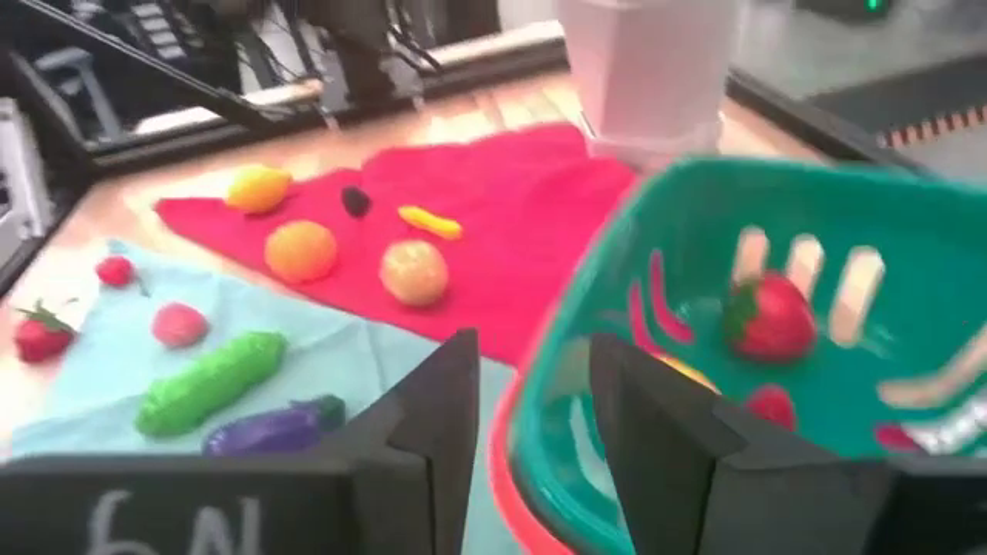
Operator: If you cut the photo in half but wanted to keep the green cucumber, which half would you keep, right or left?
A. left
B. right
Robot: A
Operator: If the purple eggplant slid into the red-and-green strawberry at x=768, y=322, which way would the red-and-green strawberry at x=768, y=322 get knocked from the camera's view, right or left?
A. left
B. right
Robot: B
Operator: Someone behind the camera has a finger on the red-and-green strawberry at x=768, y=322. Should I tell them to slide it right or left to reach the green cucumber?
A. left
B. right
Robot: A
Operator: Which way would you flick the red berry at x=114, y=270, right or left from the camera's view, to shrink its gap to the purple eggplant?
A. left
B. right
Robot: B
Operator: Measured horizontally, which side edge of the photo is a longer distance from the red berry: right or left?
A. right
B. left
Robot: A
